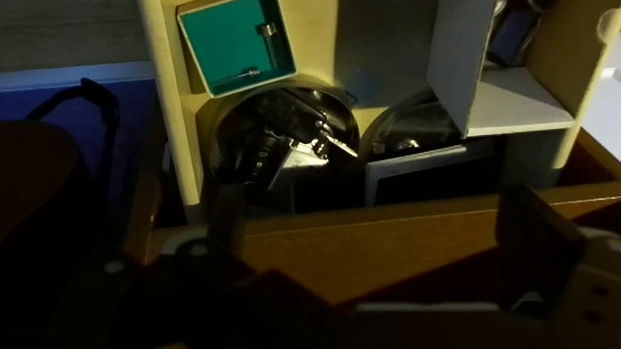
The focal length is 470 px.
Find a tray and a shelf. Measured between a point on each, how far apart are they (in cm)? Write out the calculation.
Tray: pixel (230, 40), depth ≈ 35.0 cm
Shelf: pixel (330, 255), depth ≈ 33.7 cm
Offset across the image ≈ 17.2 cm
Depth offset = 35.0 - 33.7 = 1.3 cm
Distance = √(offset across the image² + depth offset²) = √(17.2² + 1.3²) = 17.2 cm
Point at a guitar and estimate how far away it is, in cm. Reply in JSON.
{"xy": [26, 191], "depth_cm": 70.8}
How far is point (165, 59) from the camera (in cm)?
28.3
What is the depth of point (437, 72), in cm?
37.0
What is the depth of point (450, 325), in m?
0.092
